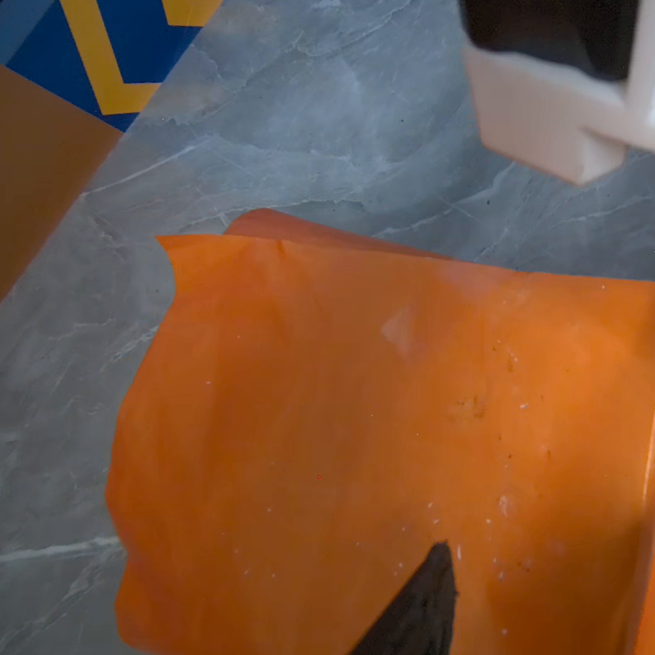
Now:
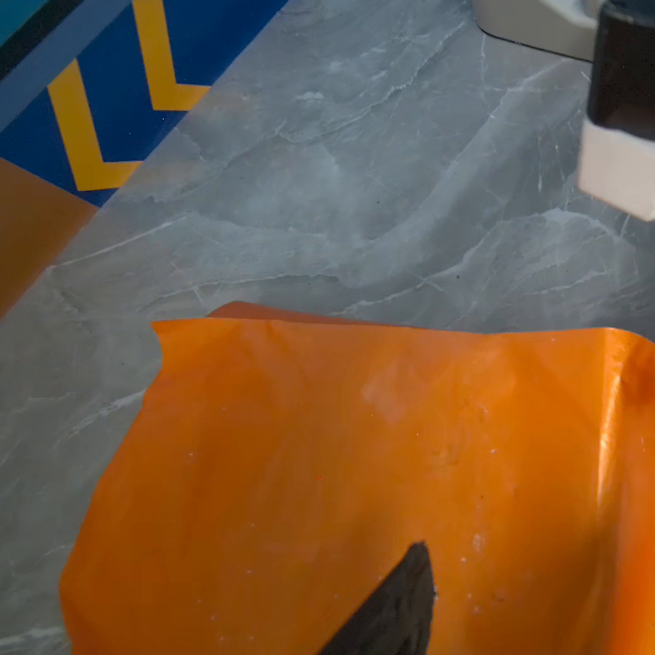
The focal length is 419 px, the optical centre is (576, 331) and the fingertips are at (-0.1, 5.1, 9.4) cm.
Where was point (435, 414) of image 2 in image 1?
[460, 359]
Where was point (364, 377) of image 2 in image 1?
[383, 311]
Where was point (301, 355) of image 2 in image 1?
[316, 281]
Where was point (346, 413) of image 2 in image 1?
[365, 349]
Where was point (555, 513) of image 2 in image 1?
[591, 482]
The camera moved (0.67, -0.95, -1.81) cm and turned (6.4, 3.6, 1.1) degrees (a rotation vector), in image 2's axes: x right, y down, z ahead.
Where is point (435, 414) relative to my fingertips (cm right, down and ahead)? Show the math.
In image 1: (460, 359)
Lens distortion: small, but non-square pixels can throw off triangulation
Depth: about 15.5 cm
Right of the camera: about -5.2 cm
Down from the camera: about 2.9 cm
From the fingertips = (right, down, depth) - fingertips = (-5.2, 2.9, 15.5) - (-0.1, 5.1, 9.4) = (-5.1, -2.2, 6.1) cm
Between the fingers? no
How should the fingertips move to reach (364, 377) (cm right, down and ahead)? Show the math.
In image 1: (383, 311)
Lens distortion: small, but non-square pixels can throw off triangulation
Depth: about 16.0 cm
Right of the camera = (x - centre x) * depth / focal length = (364 - 576) * 16.0 / 419 = -8.1 cm
Down from the camera = (y - centre y) * depth / focal length = (377 - 331) * 16.0 / 419 = 1.8 cm
From the fingertips = (right, down, depth) - fingertips = (-8.1, 1.8, 16.0) - (-0.1, 5.1, 9.4) = (-8.0, -3.3, 6.6) cm
Between the fingers? no
